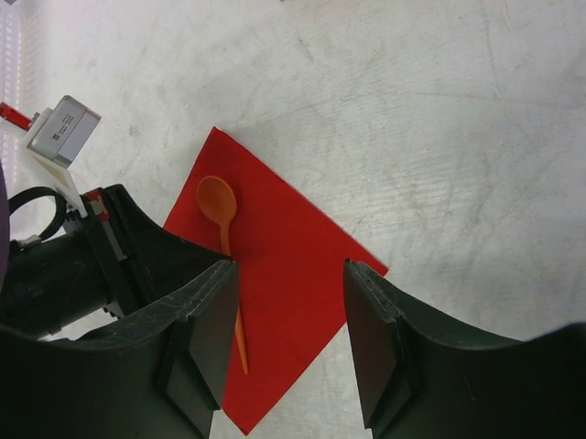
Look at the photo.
Query: Give me the depth of the spot at (81,288).
a: 8.8 in b: 5.1 in c: 15.1 in d: 25.9 in
Result: a
Query: The spot at (447,174) is how far from the camera?
a: 1.1 in b: 4.6 in c: 2.3 in d: 9.5 in
Result: d
Query: how far away is the spot at (84,253) from the camera in this shot
a: 8.9 in b: 6.1 in c: 13.1 in
Result: a
Query: Tell me whether the spot at (400,408) is closer to the camera than the spot at (371,400).
a: Yes b: No
Result: a
Query: What's the 3D distance the spot at (200,218) to the spot at (84,253)?
a: 5.1 in b: 8.4 in c: 14.1 in d: 23.5 in
Result: a
